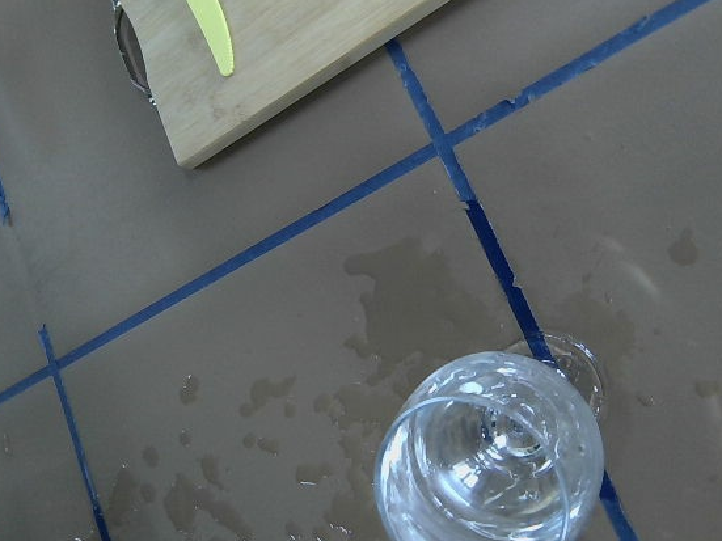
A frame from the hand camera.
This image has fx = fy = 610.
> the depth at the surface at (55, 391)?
Roughly 21.3 inches.
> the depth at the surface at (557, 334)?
Roughly 14.6 inches.
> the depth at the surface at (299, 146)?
Roughly 17.5 inches.
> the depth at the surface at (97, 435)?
Roughly 20.4 inches.
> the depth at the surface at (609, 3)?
Roughly 14.3 inches.
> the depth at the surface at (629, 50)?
Roughly 14.1 inches.
